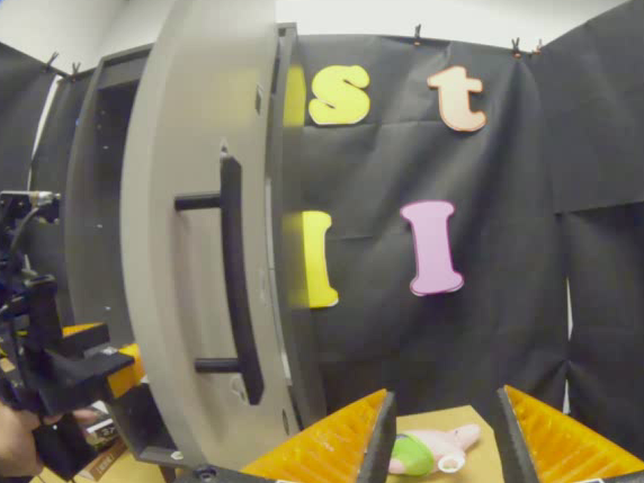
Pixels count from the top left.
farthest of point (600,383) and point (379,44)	point (379,44)
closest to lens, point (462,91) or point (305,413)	point (305,413)
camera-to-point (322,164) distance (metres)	1.102
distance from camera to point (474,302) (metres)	1.025
